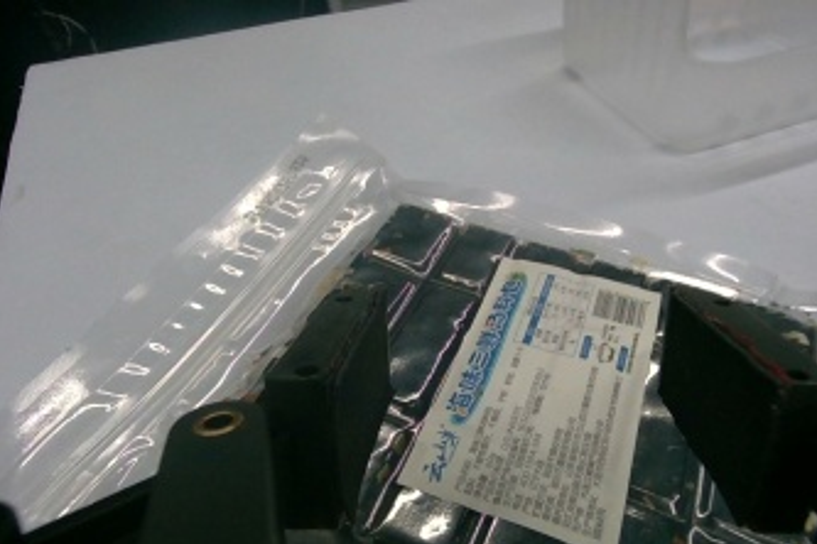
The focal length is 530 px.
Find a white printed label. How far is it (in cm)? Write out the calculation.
Location: (545, 378)
Edge pixels: (452, 361), (637, 427)
Span in the image = √((637 - 452)² + (427 - 361)²) = 196 px
Actual span ≈ 6.1 cm
Depth = focal length · actual span / span in the image = 530 · 6.1 / 196 = 16.5 cm
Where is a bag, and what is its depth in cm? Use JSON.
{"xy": [435, 263], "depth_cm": 21.0}
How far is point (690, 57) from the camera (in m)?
0.245
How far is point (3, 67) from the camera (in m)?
1.089
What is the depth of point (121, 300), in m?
0.217
